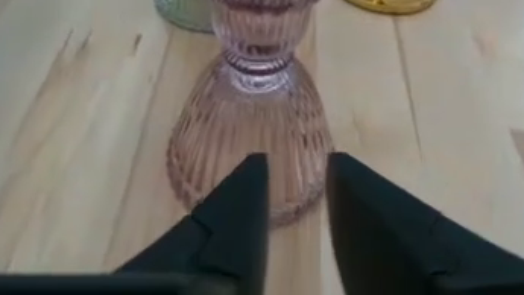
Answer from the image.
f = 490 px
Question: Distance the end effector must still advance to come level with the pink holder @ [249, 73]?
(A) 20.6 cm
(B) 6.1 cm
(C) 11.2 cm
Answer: (B)

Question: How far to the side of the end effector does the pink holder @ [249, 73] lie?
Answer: 1.2 cm left.

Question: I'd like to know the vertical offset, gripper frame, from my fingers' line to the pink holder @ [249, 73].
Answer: 0.5 cm up.

